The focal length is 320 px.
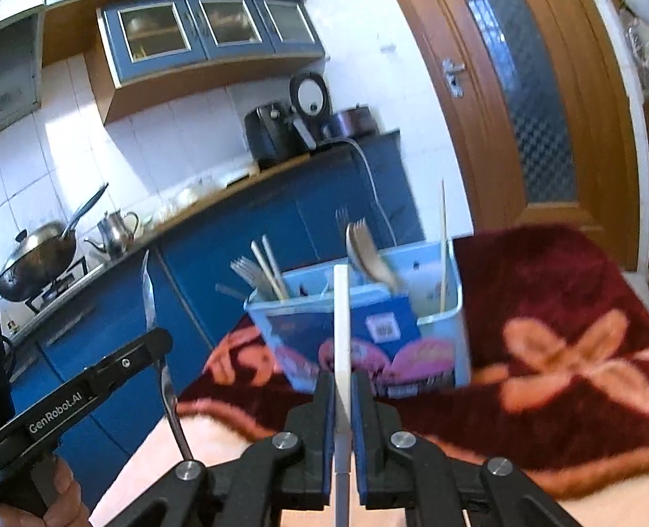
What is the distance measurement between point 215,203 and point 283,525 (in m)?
0.758

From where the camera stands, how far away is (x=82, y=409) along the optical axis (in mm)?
101

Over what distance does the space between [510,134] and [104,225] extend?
1.623 metres

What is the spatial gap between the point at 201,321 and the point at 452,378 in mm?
690

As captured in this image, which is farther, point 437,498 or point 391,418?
point 391,418

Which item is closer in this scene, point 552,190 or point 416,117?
point 552,190

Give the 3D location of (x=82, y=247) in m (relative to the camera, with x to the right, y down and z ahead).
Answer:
(-0.897, -0.088, 0.920)

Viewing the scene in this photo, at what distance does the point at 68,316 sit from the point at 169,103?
104.7 centimetres

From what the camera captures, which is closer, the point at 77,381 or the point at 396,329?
the point at 77,381

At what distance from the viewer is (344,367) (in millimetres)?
119

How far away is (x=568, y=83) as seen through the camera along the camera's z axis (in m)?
0.824

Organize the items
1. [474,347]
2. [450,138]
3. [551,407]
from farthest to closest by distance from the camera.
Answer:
[450,138] → [474,347] → [551,407]

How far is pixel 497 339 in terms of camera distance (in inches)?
10.70

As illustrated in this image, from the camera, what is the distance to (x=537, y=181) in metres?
1.127

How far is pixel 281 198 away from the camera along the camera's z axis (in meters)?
0.980

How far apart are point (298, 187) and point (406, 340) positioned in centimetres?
87.8

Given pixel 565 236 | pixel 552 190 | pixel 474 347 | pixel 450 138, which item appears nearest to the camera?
pixel 474 347

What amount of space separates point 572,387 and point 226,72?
1.488m

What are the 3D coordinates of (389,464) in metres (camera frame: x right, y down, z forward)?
(0.017, 0.053, 0.070)

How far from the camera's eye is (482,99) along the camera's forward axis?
1.105m

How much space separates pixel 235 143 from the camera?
1409 mm

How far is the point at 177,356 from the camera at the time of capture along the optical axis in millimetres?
720

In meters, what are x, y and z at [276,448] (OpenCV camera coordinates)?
(-0.013, 0.047, 0.071)
